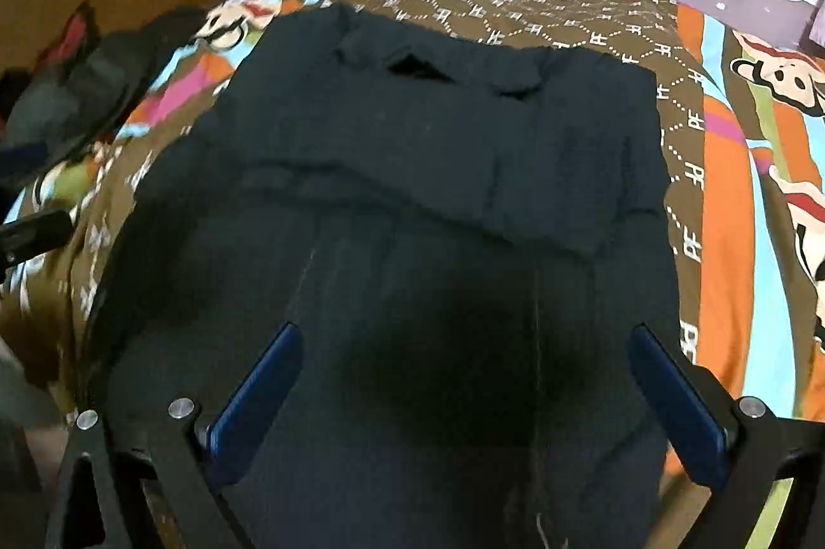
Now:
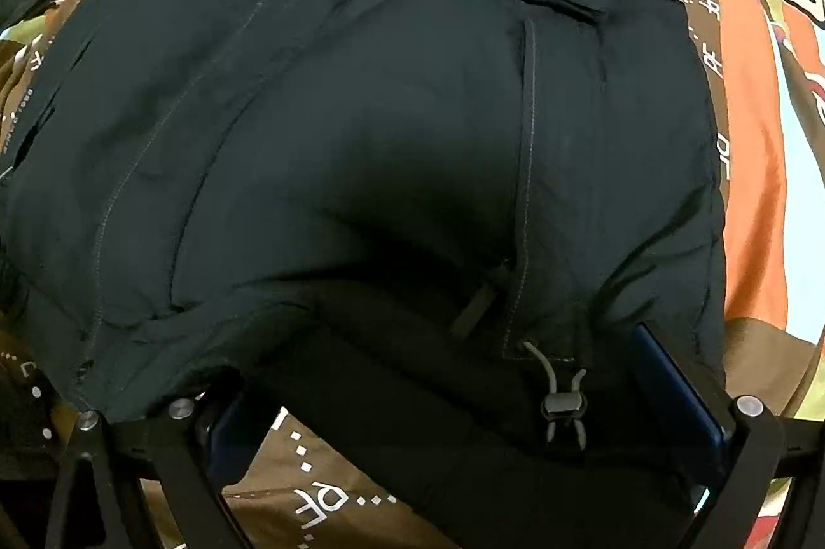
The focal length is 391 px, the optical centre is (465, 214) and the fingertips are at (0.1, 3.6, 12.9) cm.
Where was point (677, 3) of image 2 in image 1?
[657, 218]
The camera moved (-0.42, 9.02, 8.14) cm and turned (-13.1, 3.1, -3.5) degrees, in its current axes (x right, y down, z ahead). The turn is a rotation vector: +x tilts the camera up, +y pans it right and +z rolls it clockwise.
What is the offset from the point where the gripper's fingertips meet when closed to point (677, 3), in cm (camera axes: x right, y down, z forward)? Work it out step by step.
Same point in image 1: (657, 218)
Lens distortion: too large to triangulate
Depth ≈ 21.1 cm
Right of the camera ≈ 14.6 cm
Down from the camera ≈ -14.5 cm
From the fingertips = (right, down, depth) - fingertips = (14.6, -14.5, 21.1) - (0.1, 3.6, 12.9) = (14.5, -18.1, 8.2) cm
Between the fingers? no
